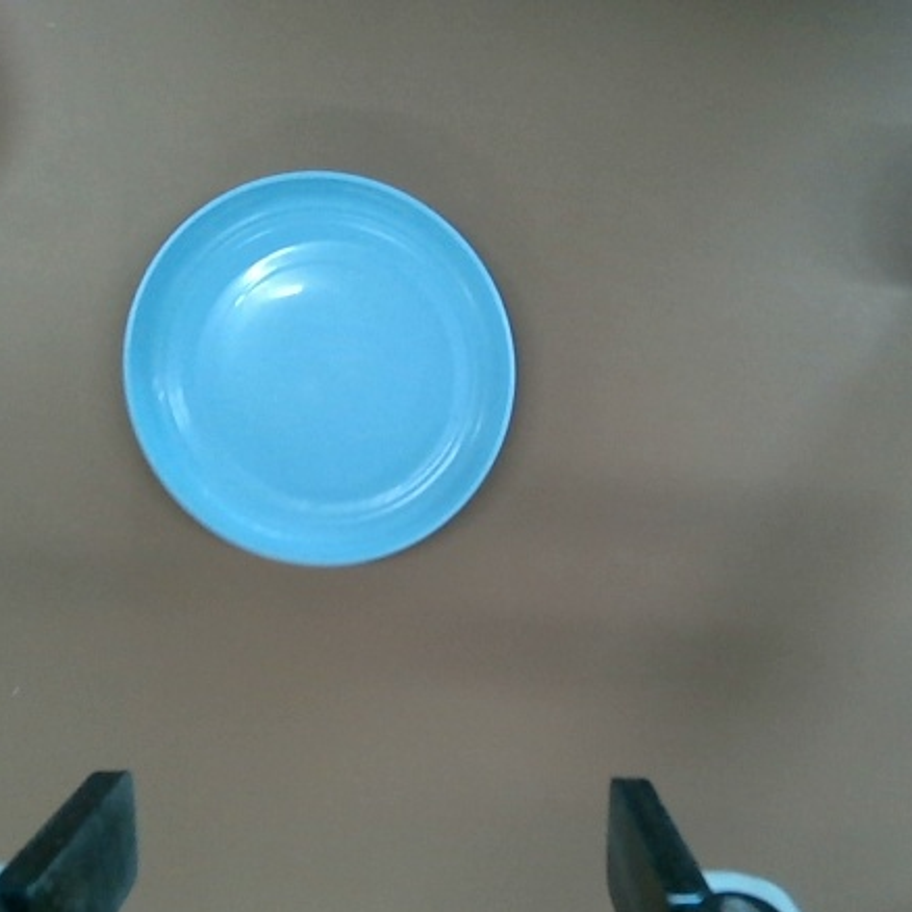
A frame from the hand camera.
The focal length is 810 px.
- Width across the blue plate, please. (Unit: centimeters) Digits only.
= 20.3
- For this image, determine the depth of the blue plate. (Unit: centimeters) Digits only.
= 42.9
